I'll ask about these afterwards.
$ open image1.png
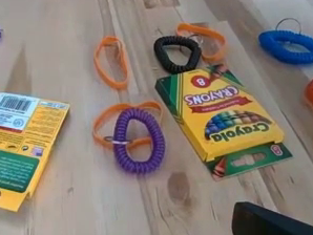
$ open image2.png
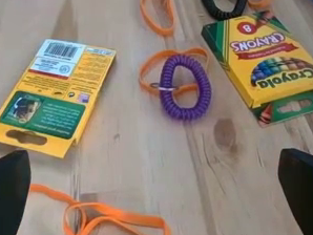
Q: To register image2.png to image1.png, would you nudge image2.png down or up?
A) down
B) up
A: A
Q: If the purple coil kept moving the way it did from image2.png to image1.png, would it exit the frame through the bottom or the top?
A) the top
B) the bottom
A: B
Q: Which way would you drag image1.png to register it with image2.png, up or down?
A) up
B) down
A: A
